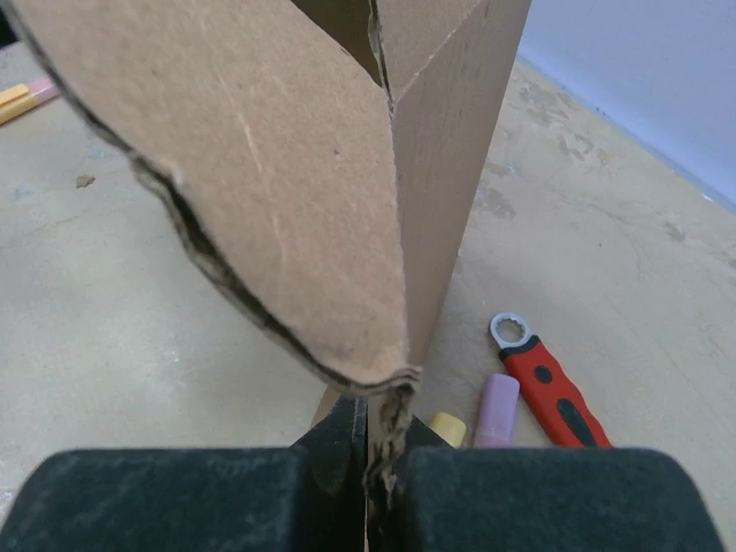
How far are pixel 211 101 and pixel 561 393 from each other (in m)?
0.338

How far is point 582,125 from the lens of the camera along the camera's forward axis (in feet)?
1.726

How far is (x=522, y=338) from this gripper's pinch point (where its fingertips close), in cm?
25.0

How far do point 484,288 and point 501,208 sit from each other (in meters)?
0.090

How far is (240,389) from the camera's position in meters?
0.346

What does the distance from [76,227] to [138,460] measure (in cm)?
44.5

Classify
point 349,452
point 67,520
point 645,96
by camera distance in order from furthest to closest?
point 645,96 > point 349,452 > point 67,520

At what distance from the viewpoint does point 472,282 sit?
406 millimetres

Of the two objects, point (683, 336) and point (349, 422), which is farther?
point (683, 336)

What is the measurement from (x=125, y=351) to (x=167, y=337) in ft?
0.095

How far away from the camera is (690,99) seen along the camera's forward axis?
48.9cm

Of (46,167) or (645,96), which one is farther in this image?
(645,96)

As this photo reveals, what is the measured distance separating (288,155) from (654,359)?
1.309 feet

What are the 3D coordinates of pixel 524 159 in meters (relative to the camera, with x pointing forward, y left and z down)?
(0.491, -0.155, -0.115)

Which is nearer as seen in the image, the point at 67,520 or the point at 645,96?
the point at 67,520

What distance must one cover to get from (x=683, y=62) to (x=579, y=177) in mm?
153

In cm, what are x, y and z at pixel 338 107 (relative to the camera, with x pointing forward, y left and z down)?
(6.7, 0.4, -2.2)

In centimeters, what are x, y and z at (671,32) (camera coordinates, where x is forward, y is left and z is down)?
(47.6, -29.4, -23.6)

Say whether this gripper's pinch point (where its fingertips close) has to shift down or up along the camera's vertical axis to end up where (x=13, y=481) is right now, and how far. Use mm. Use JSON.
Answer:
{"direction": "down", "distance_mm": 98}

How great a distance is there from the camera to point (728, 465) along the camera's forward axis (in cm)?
33.4

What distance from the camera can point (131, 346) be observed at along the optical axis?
14.15 inches

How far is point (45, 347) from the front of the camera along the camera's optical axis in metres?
0.355

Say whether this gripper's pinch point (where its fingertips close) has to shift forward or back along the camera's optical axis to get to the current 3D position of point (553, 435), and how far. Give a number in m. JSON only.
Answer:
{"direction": "forward", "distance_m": 0.182}

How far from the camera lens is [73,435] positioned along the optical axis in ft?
1.060

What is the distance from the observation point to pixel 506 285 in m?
0.406

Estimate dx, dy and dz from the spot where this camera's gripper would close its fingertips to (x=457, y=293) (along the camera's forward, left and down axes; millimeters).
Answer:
(251, -70, -14)

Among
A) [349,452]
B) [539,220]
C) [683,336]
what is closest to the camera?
[349,452]
